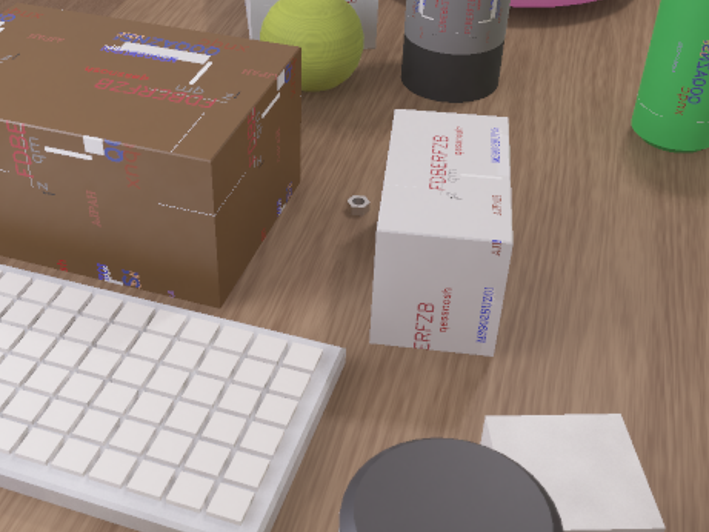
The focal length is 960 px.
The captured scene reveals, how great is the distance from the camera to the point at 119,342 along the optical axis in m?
0.486

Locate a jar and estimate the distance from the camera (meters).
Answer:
(702, 34), 0.620 meters

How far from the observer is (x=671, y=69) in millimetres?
643

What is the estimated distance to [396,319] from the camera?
0.504 m

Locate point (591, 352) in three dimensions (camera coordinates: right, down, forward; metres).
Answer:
(0.125, 0.046, 0.520)

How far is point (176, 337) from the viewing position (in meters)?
0.495

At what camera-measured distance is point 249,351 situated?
1.592 feet

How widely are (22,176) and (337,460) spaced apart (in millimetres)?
234

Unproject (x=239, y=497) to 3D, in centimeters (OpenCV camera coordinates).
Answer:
(-5.0, 10.0, 41.5)

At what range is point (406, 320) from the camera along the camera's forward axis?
504mm

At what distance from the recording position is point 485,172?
51.3 centimetres

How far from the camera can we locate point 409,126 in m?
0.548
